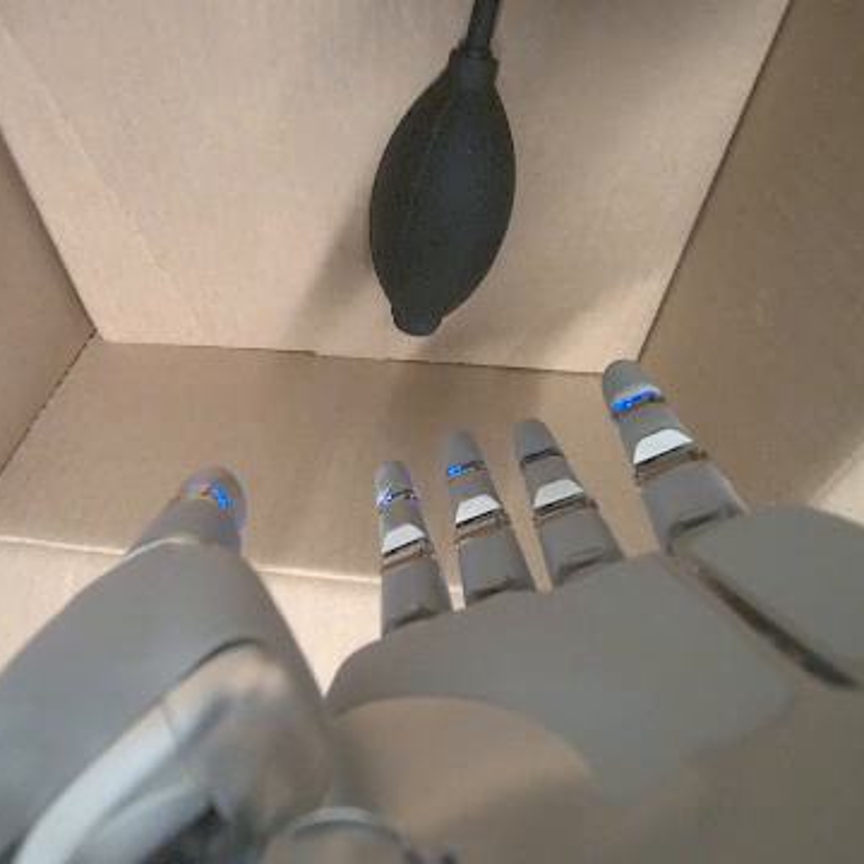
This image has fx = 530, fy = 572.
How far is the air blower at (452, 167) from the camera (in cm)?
19.8
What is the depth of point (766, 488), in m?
0.178
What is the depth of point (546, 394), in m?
0.277
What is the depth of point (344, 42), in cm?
19.5
